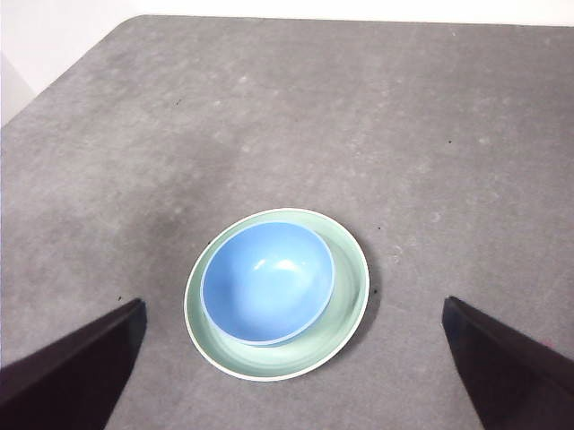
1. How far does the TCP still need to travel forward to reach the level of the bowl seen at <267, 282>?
29 cm
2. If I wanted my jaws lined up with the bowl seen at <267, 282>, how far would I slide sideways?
3 cm to the left
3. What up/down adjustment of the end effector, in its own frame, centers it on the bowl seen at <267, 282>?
17 cm down
